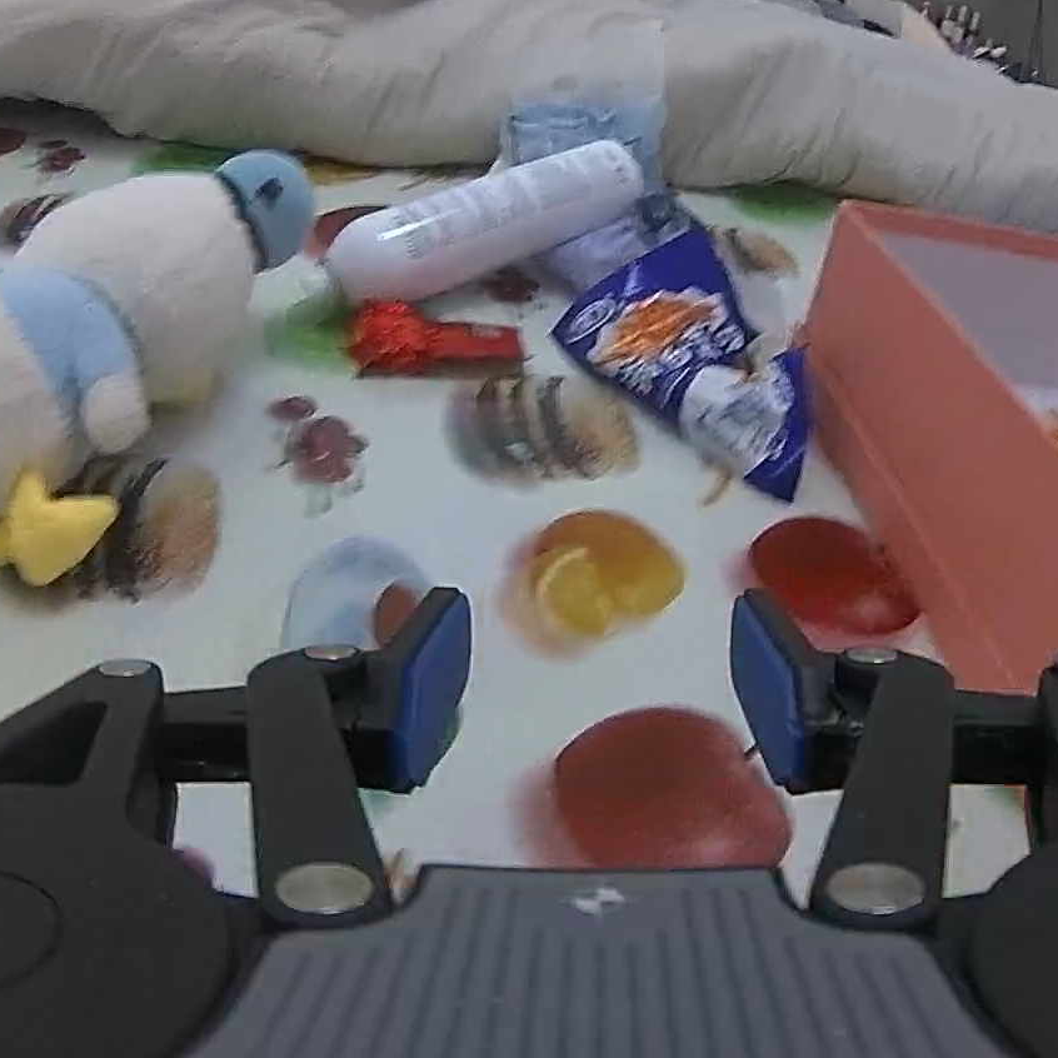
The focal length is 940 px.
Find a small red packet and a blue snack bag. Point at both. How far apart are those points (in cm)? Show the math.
Small red packet: at (424, 340), depth ≈ 50.9 cm
Blue snack bag: at (693, 359), depth ≈ 51.1 cm
Gap across the image ≈ 14.8 cm
Depth gap = 51.1 − 50.9 = 0.2 cm
Distance = √(gap across the image² + depth gap²) = √(14.8² + 0.2²) = 14.8 cm
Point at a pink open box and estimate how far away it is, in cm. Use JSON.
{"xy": [918, 409], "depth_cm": 43.2}
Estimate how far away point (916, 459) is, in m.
0.433
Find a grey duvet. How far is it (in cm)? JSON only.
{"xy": [380, 9], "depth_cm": 73.1}
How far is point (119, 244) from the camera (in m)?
0.364
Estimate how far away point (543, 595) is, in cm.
38.5
